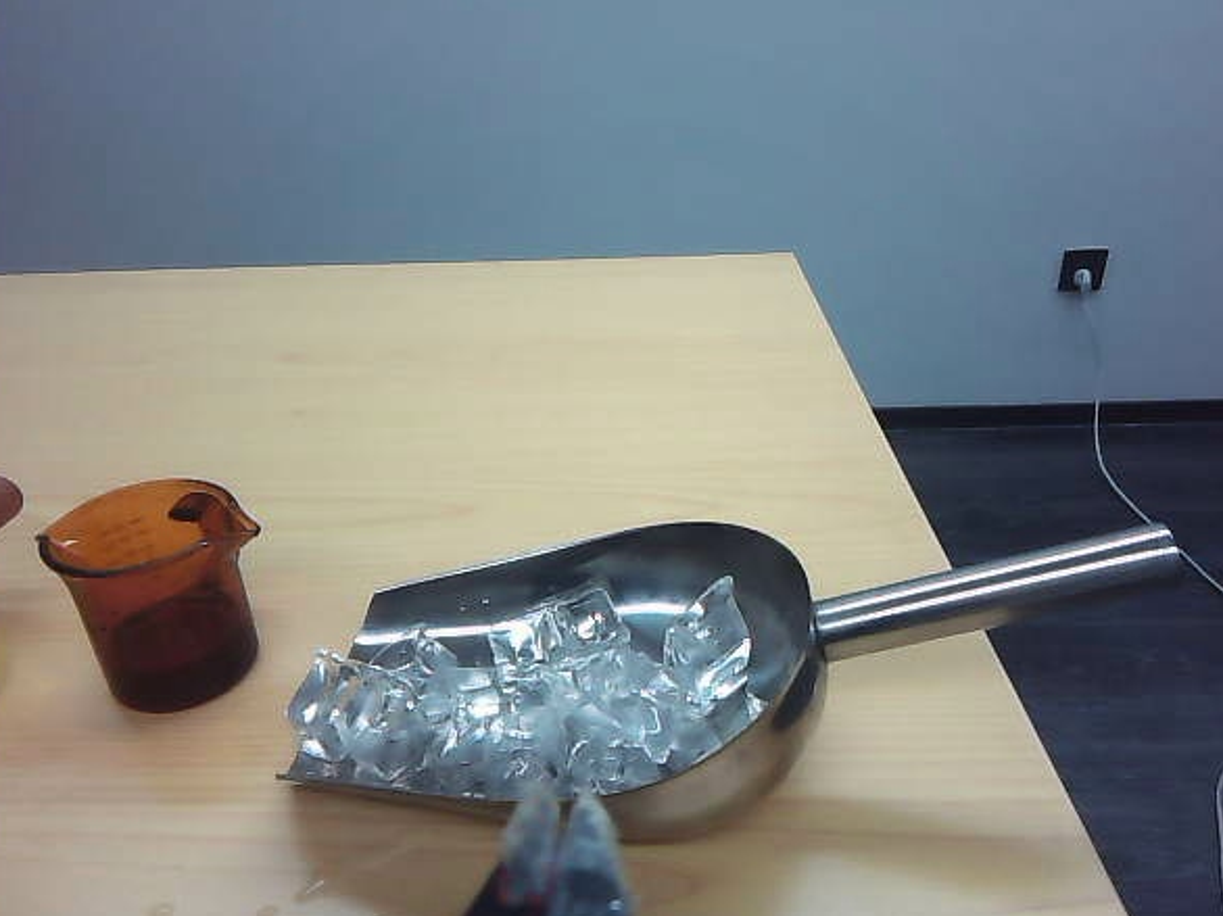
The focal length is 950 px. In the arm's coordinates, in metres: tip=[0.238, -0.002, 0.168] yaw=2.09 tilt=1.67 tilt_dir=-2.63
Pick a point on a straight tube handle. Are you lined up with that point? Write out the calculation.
Straight tube handle: at (996, 587)
Where the gripper would land if it went straight down: below the picture
Error right in the picture ≈ 0.102 m
Error up in the picture ≈ 0.162 m
Picture right, in the arm's axes = (cos(yaw), sin(yaw)) = (cos(2.09), sin(2.09)) = (-0.496, 0.868)
Picture up, in the arm's axes = (-sin(yaw), cos(yaw)) = (-0.868, -0.496)
Move = error right × picture right + error up × picture up = 0.102 × (-0.496, 0.868) + 0.162 × (-0.868, -0.496) = (-0.191, 0.008) m
Goal = tip + move = (0.238, -0.002) + (-0.191, 0.008) = (0.047, 0.006) m
Distance to move = √((-0.191)² + 0.008²) = 0.191 m
Lined up (within 0.02 m)? 0.191 ≥ 0.02, so no
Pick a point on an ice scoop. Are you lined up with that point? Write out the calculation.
Ice scoop: at (662, 670)
Where the gripper would land if it went straight down: below the picture
Error right in the picture ≈ 0.006 m
Error up in the picture ≈ 0.173 m
Picture right, in the arm's axes = (cos(yaw), sin(yaw)) = (cos(2.09), sin(2.09)) = (-0.496, 0.868)
Picture up, in the arm's axes = (-sin(yaw), cos(yaw)) = (-0.868, -0.496)
Move = error right × picture right + error up × picture up = 0.006 × (-0.496, 0.868) + 0.173 × (-0.868, -0.496) = (-0.153, -0.081) m
Goal = tip + move = (0.238, -0.002) + (-0.153, -0.081) = (0.085, -0.083) m
Distance to move = √((-0.153)² + (-0.081)²) = 0.173 m
Lined up (within 0.02 m)? 0.173 ≥ 0.02, so no
